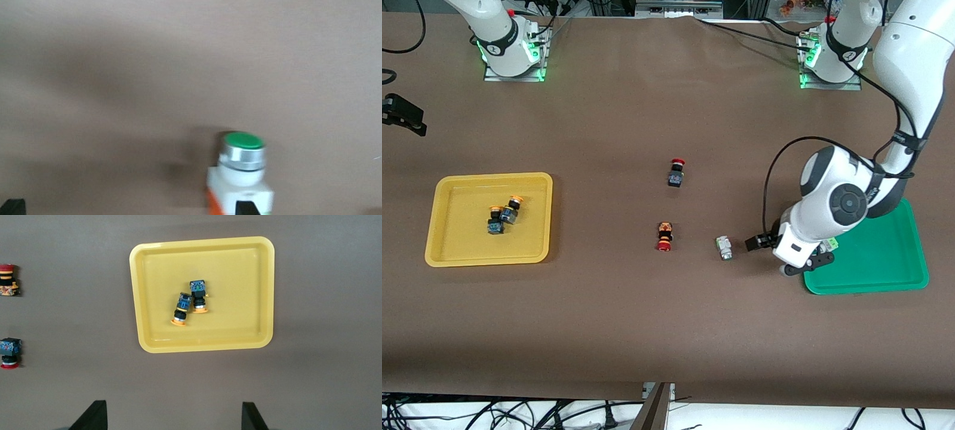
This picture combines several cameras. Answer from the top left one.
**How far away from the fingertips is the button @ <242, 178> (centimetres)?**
9.1 centimetres

